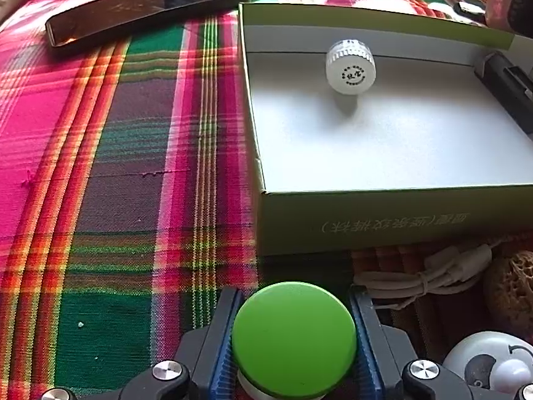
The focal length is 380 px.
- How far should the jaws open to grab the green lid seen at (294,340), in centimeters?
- About 3.3cm across.
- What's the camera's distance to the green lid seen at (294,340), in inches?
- Approximately 3.7in.
